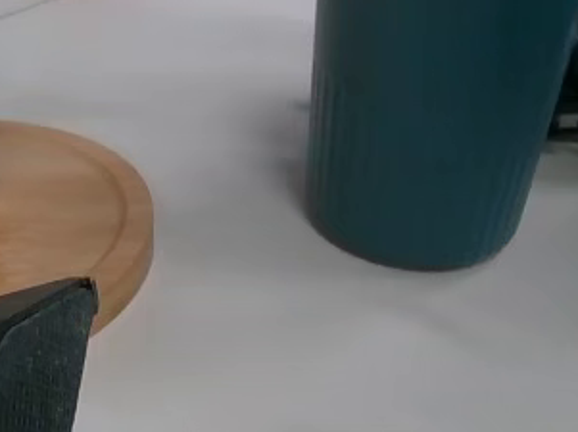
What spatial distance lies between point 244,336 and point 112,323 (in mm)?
37

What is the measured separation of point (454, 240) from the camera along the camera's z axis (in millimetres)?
234

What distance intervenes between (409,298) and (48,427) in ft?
0.526

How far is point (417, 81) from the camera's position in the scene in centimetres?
21.0

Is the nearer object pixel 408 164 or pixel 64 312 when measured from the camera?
pixel 64 312

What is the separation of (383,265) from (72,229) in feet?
0.319

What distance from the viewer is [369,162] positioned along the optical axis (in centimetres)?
22.9

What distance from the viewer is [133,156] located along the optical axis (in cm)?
28.8

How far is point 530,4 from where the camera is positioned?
7.66 inches

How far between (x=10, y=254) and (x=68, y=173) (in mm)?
46

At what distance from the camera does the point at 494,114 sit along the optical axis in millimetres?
211

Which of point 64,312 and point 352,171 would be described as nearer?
point 64,312

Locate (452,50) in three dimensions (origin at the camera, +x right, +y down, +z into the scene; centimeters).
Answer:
(4.3, -4.3, 20.2)

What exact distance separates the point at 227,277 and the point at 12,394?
0.520 ft

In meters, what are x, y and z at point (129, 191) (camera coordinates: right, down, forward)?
(-0.051, -0.008, 0.246)

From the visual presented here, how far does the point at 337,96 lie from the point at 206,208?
63 mm

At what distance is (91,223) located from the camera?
0.760ft

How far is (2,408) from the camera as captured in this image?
2.83 inches

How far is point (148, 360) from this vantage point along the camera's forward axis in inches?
7.88

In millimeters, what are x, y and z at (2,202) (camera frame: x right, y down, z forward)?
(-89, -4, 236)
